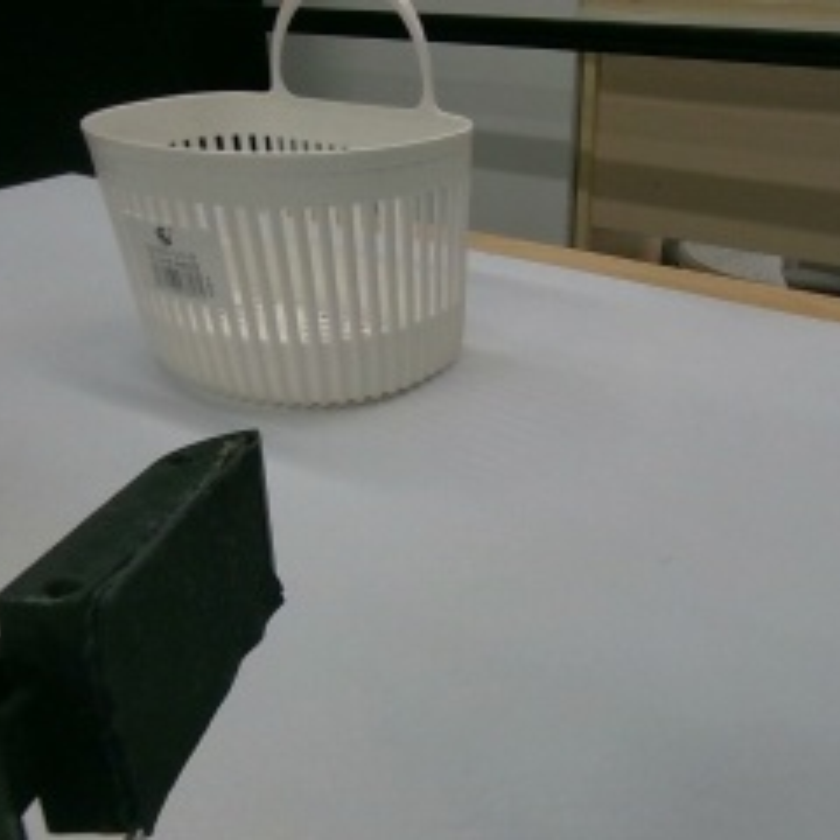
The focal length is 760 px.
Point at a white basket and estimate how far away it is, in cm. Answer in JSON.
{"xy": [288, 197], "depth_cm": 25.6}
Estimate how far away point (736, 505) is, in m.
0.25
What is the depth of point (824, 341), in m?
0.37
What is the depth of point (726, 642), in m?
0.20
